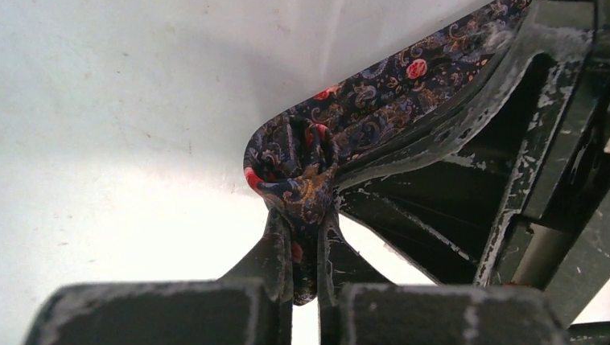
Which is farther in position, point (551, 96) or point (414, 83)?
point (414, 83)

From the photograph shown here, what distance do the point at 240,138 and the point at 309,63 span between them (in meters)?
0.052

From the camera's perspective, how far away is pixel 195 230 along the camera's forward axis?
18.9 cm

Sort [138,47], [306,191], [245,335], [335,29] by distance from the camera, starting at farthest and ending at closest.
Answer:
[335,29] → [138,47] → [306,191] → [245,335]

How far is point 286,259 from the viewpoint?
9.1cm

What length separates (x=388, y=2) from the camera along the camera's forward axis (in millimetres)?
175

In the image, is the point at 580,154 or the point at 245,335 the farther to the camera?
the point at 580,154

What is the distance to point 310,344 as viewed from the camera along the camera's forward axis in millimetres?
80

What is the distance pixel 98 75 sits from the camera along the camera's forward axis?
0.152 m

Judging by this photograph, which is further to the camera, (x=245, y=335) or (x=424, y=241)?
(x=424, y=241)

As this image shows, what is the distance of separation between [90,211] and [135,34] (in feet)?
0.286

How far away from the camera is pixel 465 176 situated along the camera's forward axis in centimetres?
10.7

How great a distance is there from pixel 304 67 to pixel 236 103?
38 millimetres

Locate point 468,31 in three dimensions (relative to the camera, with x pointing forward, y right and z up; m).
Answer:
(0.186, 0.089, 0.077)

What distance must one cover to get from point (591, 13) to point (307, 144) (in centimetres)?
9.2

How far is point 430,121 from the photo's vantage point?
13.1 cm

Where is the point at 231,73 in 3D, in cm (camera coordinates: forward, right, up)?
(16.7, -3.5, 4.7)

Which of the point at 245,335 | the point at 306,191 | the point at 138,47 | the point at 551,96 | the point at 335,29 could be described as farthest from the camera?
the point at 335,29

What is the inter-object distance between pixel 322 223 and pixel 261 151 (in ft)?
0.130

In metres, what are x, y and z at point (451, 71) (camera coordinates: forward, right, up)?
(0.186, 0.080, 0.055)

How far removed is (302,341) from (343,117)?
13.2cm

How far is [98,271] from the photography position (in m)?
0.182

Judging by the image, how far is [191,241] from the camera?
191mm
